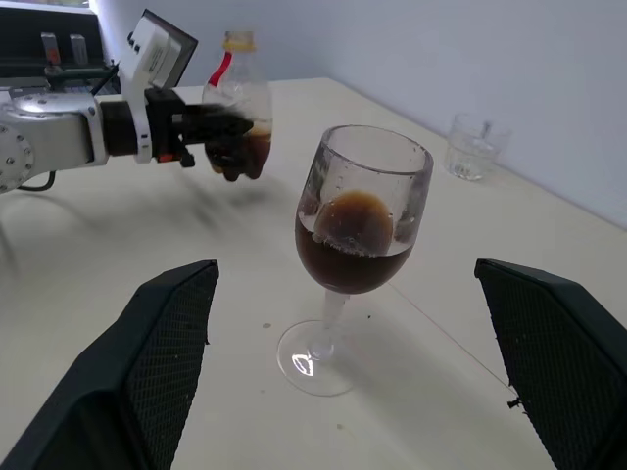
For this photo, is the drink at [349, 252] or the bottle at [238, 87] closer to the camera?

the drink

